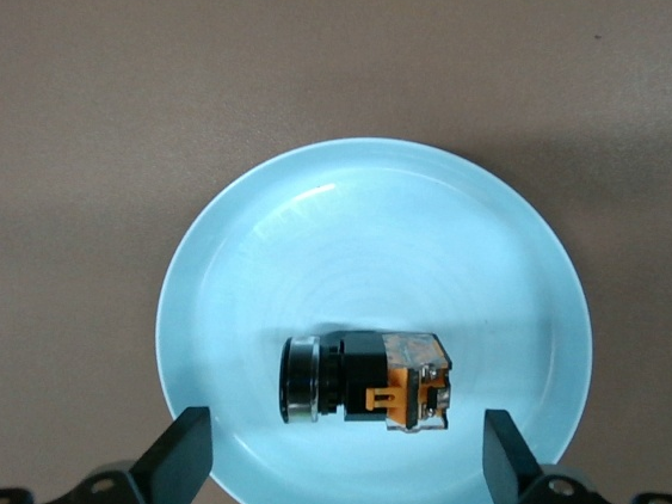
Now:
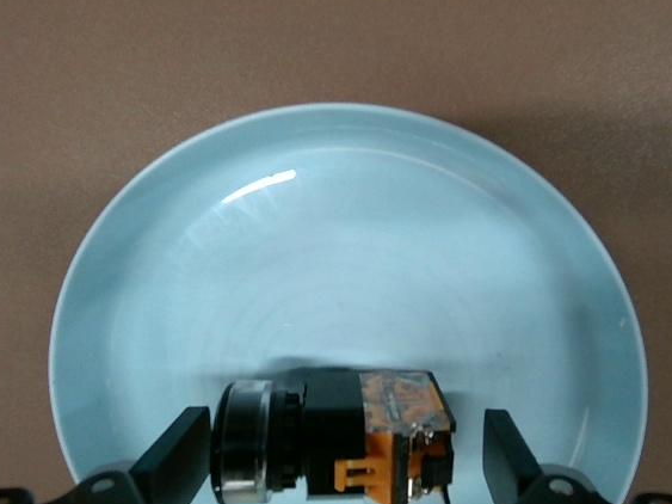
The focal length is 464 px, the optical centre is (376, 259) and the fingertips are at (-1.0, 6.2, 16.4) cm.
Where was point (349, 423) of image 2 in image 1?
[376, 363]
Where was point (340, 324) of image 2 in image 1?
[367, 297]
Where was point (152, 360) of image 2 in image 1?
[225, 325]
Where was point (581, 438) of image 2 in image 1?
[547, 386]
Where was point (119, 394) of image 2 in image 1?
[200, 352]
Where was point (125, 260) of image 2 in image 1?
[210, 250]
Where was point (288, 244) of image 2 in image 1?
[329, 237]
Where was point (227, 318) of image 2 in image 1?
[282, 293]
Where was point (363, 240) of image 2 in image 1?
[385, 235]
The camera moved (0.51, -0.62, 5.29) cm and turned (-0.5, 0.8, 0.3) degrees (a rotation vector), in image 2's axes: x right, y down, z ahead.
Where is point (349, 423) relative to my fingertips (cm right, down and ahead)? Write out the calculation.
Match in image 1: (376, 363)
Lens distortion: small
Corrected for the turn = (376, 363) rotated by (0.5, -0.8, -0.3) degrees = (370, 359)
Disparity in y = 359 - 423 = -64 px
Pixels from centre = 359 - 259 = 100 px
Depth = (focal length · move down - pixels from centre · move ahead) / disparity = (464 · (-0.62) - 100 · 5.29) / (-64) = (-287.68 - 529) / (-64) = -816.68 / (-64) = 12.8 cm
Right of the camera = (x - centre x) · depth / focal length = (349 - 376) · 12.8 / 464 = -0.7 cm
Down from the camera = (y - centre y) · depth / focal length = (423 - 259) · 12.8 / 464 = 4.5 cm
Offset = (right, down, depth) - fingertips = (-0.7, 4.5, 12.8) - (-1.0, 6.2, 16.4) = (0.3, -1.7, -3.6) cm
Between the fingers? no
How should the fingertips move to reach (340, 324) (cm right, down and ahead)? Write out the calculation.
Match in image 1: (367, 297)
Lens distortion: small
Corrected for the turn = (367, 297) rotated by (0.5, -0.8, -0.3) degrees = (361, 293)
Disparity in y = 293 - 324 = -31 px
Pixels from centre = 293 - 259 = 34 px
Depth = (focal length · move down - pixels from centre · move ahead) / disparity = (464 · (-0.62) - 34 · 5.29) / (-31) = (-287.68 - 179.86) / (-31) = -467.54 / (-31) = 15.1 cm
Right of the camera = (x - centre x) · depth / focal length = (340 - 376) · 15.1 / 464 = -1.2 cm
Down from the camera = (y - centre y) · depth / focal length = (324 - 259) · 15.1 / 464 = 2.1 cm
Offset = (right, down, depth) - fingertips = (-1.2, 2.1, 15.1) - (-1.0, 6.2, 16.4) = (-0.2, -4.1, -1.3) cm
Between the fingers? no
